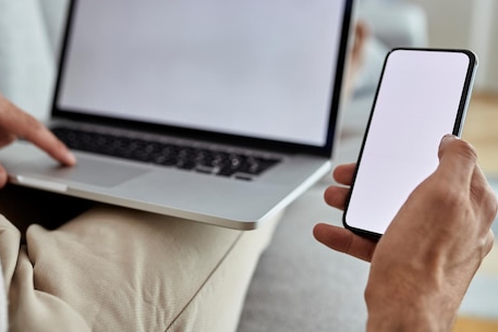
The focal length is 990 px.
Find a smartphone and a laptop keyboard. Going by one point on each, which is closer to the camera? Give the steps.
Smartphone: at (407, 131), depth: about 77.1 cm
Laptop keyboard: at (166, 154), depth: about 97.1 cm
Comparison: 77.1 < 97.1
Answer: smartphone
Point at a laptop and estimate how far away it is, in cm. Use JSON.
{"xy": [198, 75], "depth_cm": 104.6}
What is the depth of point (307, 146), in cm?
97.1
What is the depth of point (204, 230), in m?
0.818
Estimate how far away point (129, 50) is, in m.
1.087
